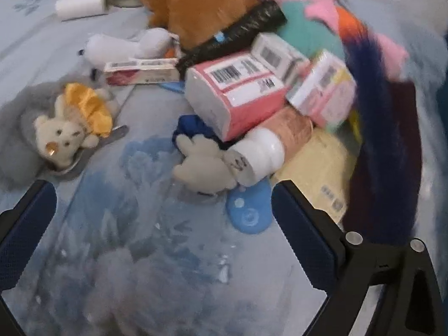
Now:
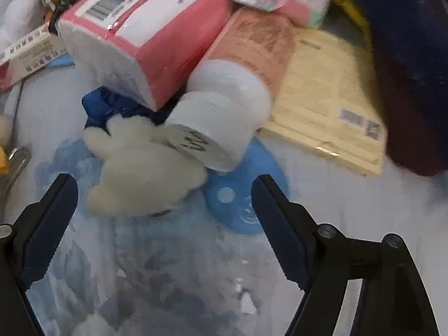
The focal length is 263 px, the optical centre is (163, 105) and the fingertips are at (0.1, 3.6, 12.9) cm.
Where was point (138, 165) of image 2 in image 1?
[207, 162]
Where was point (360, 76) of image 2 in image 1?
[344, 172]
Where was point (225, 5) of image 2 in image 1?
[282, 101]
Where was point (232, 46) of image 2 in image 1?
[276, 125]
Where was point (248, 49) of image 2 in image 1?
[283, 130]
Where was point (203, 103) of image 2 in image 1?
[252, 147]
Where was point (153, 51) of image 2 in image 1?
[238, 112]
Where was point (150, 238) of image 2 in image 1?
[184, 211]
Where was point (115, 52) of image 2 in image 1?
[219, 103]
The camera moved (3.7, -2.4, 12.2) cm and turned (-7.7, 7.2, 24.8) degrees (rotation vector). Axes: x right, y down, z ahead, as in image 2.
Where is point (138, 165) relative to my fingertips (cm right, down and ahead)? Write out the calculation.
Match in image 1: (207, 162)
Lens distortion: small
Without the rotation = (207, 162) rotated by (7.7, -7.2, -24.8) degrees = (186, 110)
Disparity in y = 110 - 165 = -55 px
Pixels from centre = 110 - 105 = 5 px
Depth = (focal length × move down - pixels from centre × move ahead) / disparity = (263 × (-2.4) - 5 × 12.2) / (-55) = (-631.2 - 61) / (-55) = -692.2 / (-55) = 12.6 cm
Right of the camera = (x - centre x) × depth / focal length = (138 - 163) × 12.6 / 263 = -1.2 cm
Down from the camera = (y - centre y) × depth / focal length = (165 - 105) × 12.6 / 263 = 2.9 cm
Offset = (right, down, depth) - fingertips = (-1.2, 2.9, 12.6) - (0.1, 3.6, 12.9) = (-1.3, -0.7, -0.3) cm
Between the fingers? yes
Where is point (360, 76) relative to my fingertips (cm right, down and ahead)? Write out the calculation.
Match in image 1: (344, 172)
Lens distortion: too large to triangulate
Depth ≈ 16.3 cm
Right of the camera ≈ 15.5 cm
Down from the camera ≈ -2.3 cm
Offset = (right, down, depth) - fingertips = (15.5, -2.3, 16.3) - (0.1, 3.6, 12.9) = (15.4, -5.9, 3.4) cm
Between the fingers? no
